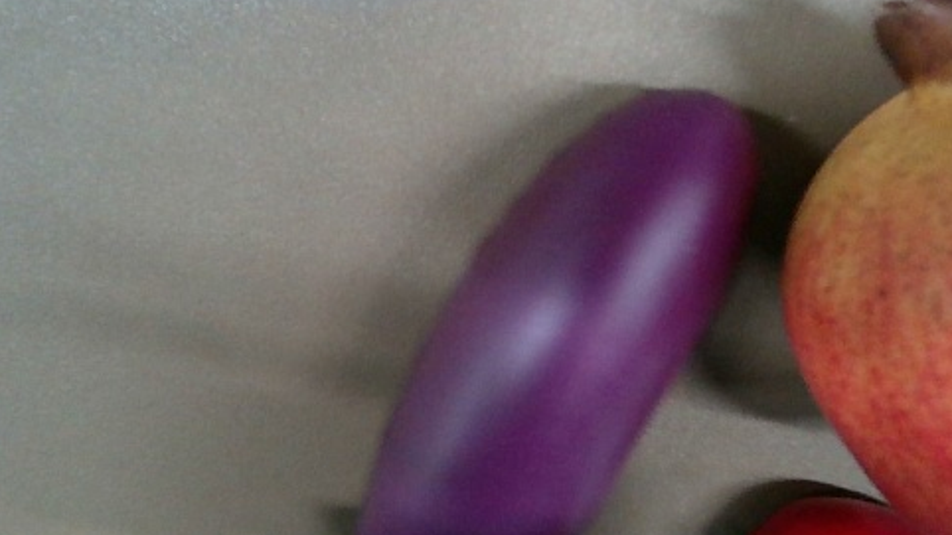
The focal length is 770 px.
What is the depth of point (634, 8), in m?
0.125
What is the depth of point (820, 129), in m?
0.129
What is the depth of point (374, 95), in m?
0.134
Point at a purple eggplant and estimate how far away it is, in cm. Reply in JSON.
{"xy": [577, 314], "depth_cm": 10.4}
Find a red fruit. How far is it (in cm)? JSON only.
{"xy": [937, 289], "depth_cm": 8.1}
